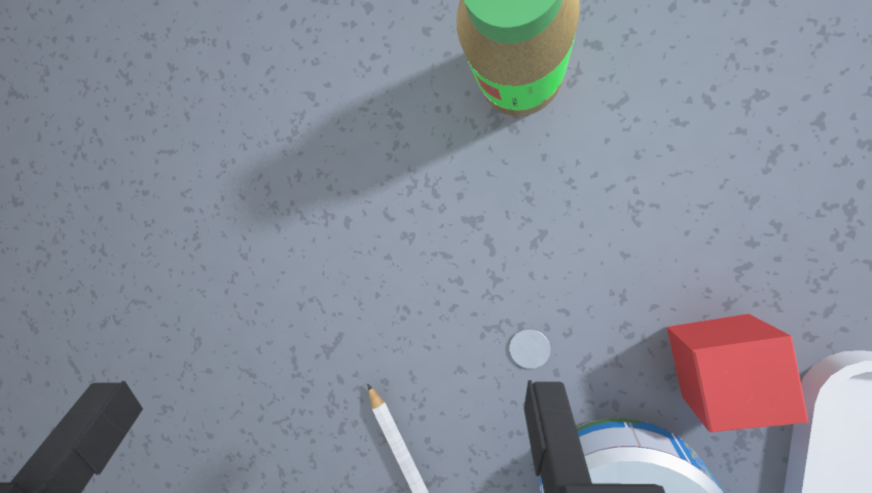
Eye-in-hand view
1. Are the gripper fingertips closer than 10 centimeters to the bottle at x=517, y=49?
Nope
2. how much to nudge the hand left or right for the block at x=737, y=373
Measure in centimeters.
right by 15.0
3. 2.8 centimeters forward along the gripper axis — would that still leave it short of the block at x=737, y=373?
Yep
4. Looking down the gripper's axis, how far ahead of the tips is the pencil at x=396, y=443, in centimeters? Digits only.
6.7
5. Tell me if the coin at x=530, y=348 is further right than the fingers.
Yep
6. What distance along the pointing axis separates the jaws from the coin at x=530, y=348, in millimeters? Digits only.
87
